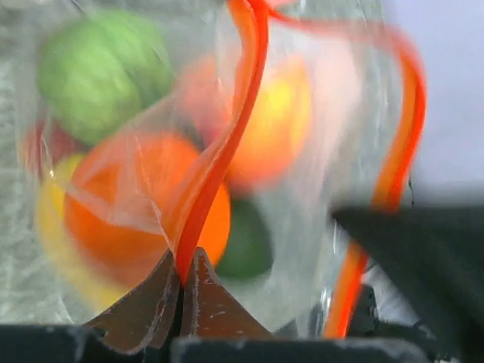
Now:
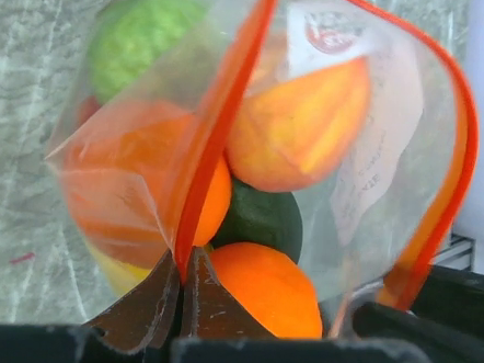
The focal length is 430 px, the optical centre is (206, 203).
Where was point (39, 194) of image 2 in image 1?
[36, 272]
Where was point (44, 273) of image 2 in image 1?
hidden
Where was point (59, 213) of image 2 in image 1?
[56, 284]
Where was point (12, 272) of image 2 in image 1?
hidden
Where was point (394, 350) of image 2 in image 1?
on the gripper
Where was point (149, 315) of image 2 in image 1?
on the gripper
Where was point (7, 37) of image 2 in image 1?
out of view
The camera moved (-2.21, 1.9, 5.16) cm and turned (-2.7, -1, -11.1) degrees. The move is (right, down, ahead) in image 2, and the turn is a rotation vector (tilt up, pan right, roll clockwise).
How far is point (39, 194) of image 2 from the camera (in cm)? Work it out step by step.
In image 1: (36, 272)
Lens distortion: small
With the camera's turn undone = (36, 272) rotated by (2.7, 1, 11.1) degrees = (37, 218)
Parallax in y = 218 − 194 = 24 px
Pixels from centre = 218 − 203 = 15 px
Depth = (focal length × move down − pixels from centre × move ahead) ÷ parallax = (430 × 1.9 − 15 × 5.16) ÷ 24 = (817 − 77.4) ÷ 24 = 739.6 ÷ 24 = 30.8 cm
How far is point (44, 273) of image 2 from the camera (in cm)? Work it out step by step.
In image 1: hidden, so can't triangulate
Depth by eye ≈ 31.3 cm
